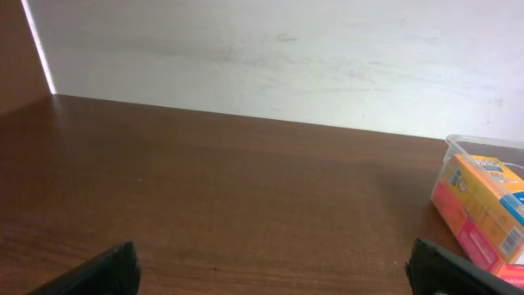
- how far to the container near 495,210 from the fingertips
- Looks like 31.0 cm.
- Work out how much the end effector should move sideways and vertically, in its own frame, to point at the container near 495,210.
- Go 23.4 cm right and 11.1 cm down.
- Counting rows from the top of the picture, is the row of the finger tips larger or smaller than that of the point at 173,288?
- The row number is smaller for the finger tips.
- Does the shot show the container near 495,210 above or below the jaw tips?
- The container near 495,210 appears above the jaw tips in the shot.
